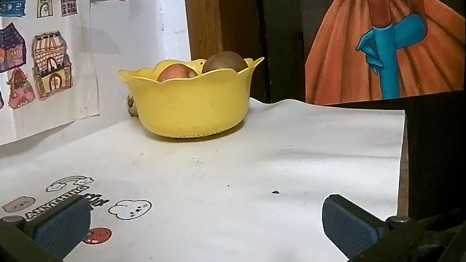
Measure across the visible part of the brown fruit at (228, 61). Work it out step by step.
True span ≈ 5.7 cm
Endpoints: (205, 62), (245, 61)
Span in pixels = √((245 − 205)² + (62 − 61)²) = 40 px
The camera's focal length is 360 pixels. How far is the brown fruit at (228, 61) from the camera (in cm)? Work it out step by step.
Distance = focal length × true span ÷ span in pixels = 360 × 5.7 ÷ 40 = 51.3 cm
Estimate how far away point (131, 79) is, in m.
0.487
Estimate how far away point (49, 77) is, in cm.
54.0
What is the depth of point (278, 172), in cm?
39.3
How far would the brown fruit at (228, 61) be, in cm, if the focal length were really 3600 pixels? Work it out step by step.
Distance = focal length × true span ÷ span in pixels = 3600 × 5.7 ÷ 40 = 513.0 cm
